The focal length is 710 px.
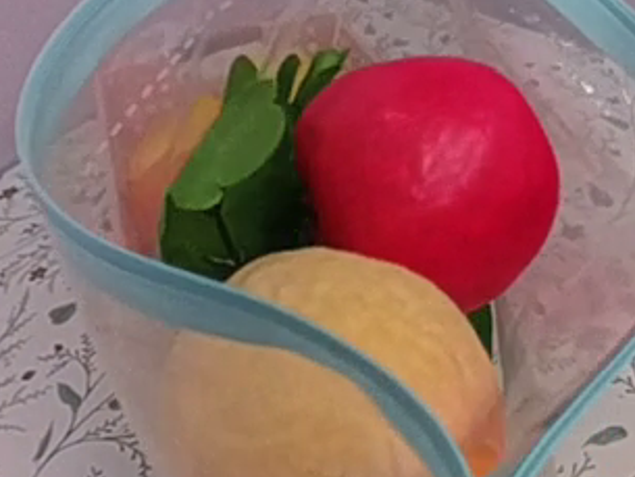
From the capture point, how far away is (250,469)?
5.18 inches

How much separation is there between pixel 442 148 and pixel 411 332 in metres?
0.050

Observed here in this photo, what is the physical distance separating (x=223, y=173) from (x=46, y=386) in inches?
12.50

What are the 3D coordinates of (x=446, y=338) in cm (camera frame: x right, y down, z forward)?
(2.7, 2.1, 14.4)

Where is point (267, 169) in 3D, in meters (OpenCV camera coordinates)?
(-0.013, -0.017, 0.177)

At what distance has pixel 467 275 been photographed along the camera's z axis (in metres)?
0.175

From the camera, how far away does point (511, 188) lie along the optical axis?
17.2 centimetres

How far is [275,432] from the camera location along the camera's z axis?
0.129 meters

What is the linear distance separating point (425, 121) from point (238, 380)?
79 mm

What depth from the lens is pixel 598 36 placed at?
6.54 inches

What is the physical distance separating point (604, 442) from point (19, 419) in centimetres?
34.8

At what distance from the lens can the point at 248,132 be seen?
178mm

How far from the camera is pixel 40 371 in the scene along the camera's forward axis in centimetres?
43.9

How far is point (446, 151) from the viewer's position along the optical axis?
0.168 m

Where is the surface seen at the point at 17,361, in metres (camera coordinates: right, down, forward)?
(-0.204, 0.079, 0.448)

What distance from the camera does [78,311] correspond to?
476 mm
